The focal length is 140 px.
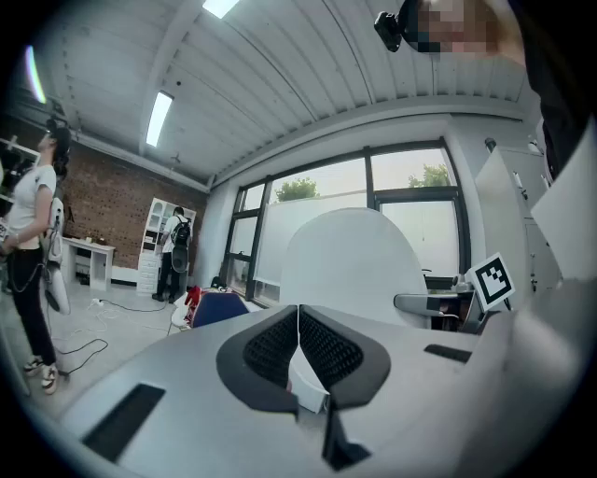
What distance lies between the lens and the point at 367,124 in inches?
52.56

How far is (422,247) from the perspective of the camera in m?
1.127

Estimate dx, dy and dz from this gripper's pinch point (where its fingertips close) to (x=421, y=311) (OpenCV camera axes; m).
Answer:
(0.179, 0.061, 0.048)

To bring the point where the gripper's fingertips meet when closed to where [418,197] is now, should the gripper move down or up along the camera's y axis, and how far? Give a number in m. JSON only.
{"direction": "up", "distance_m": 0.457}

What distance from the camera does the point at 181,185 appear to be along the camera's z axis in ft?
9.414

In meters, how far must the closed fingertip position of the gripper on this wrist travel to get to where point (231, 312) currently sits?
1.146

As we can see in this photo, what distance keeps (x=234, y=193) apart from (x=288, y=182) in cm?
144.7

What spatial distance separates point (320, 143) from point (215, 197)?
111.31 inches

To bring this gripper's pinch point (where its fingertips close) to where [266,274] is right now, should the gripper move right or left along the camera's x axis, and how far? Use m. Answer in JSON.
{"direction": "left", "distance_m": 0.519}

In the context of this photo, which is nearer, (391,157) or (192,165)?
(391,157)

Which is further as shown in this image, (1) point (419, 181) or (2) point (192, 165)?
(2) point (192, 165)

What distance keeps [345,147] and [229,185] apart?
2.520 m

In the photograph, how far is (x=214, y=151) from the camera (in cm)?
230.8

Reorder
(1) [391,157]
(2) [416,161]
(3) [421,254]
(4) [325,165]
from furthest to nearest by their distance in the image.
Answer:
(4) [325,165] > (1) [391,157] > (2) [416,161] > (3) [421,254]

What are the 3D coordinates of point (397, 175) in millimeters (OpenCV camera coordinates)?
(1166, -714, 1373)

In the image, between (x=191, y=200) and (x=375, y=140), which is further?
(x=191, y=200)

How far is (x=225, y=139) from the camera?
2008mm

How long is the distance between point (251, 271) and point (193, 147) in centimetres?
266.7

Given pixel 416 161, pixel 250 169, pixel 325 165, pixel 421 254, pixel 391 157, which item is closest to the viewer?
pixel 421 254

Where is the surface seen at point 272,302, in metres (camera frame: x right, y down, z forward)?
(-0.387, 1.016, 2.039)

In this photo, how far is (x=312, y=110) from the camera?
146.7 cm

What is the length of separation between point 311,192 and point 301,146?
0.707 m

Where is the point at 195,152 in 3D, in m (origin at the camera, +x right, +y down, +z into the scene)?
(-2.122, -1.731, 2.290)

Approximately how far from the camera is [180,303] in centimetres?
114.8

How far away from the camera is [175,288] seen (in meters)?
2.460

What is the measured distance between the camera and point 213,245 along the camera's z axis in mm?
2711

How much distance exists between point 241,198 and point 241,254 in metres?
1.372
